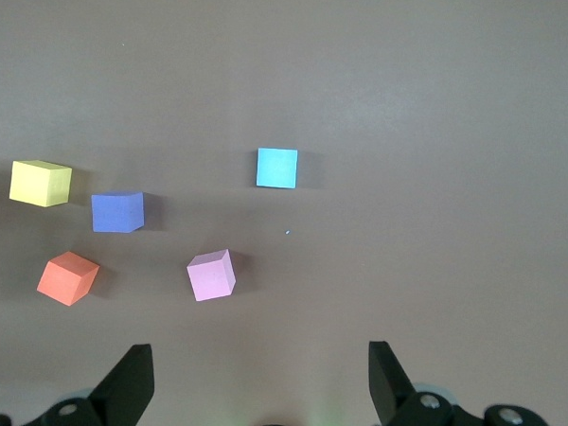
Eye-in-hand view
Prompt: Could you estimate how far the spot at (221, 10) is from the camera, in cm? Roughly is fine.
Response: 58 centimetres

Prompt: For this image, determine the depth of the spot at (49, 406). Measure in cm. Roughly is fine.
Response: 73 centimetres

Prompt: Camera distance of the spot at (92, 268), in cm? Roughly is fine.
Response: 65 centimetres

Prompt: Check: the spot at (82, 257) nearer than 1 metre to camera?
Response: yes

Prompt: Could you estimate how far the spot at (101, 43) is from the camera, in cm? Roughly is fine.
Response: 60 centimetres

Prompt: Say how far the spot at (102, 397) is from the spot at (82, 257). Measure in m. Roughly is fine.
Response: 0.64 metres

